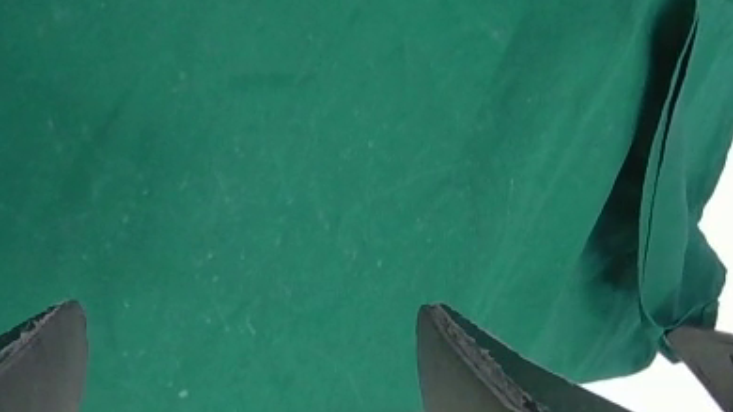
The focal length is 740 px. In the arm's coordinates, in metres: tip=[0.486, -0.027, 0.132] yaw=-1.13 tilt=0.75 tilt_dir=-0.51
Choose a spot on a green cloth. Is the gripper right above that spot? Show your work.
Green cloth: pixel (258, 63)
Where the gripper would land: (55, 157)
Error right in the picture: about 0.076 m
Error up in the picture: about 0.017 m
Picture right, in the arm's axes = (cos(yaw), sin(yaw)) = (cos(-1.13), sin(-1.13)) = (0.427, -0.904)
Picture up, in the arm's axes = (-sin(yaw), cos(yaw)) = (0.904, 0.427)
Move = error right * picture right + error up * picture up = 0.076 * (0.427, -0.904) + 0.017 * (0.904, 0.427) = (0.048, -0.061) m
Target = tip + move = (0.486, -0.027) + (0.048, -0.061) = (0.534, -0.088) m
Distance to move = sqrt(0.048^2 + (-0.061)^2) = 0.078 m
Lined up (within 0.02 m)? 0.078 >= 0.02, so no
